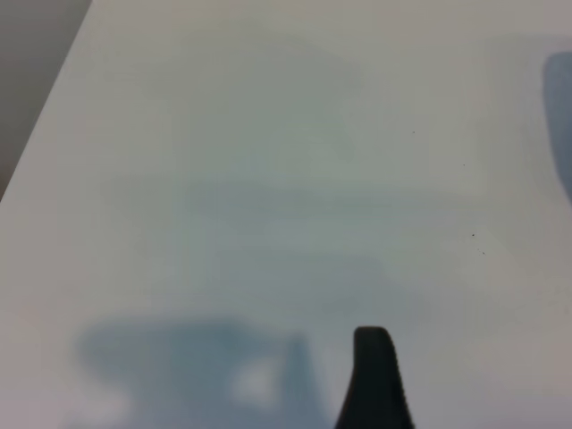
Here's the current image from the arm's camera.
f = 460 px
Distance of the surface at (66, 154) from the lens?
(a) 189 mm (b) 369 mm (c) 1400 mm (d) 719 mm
b
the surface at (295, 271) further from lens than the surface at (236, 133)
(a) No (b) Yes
a
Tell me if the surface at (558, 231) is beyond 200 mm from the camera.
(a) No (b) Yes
b
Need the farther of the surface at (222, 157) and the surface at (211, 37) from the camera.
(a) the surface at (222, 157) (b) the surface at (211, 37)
b
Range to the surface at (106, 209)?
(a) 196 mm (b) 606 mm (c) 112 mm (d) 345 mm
d
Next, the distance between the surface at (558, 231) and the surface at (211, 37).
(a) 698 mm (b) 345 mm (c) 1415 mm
b
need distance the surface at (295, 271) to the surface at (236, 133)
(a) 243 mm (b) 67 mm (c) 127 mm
c
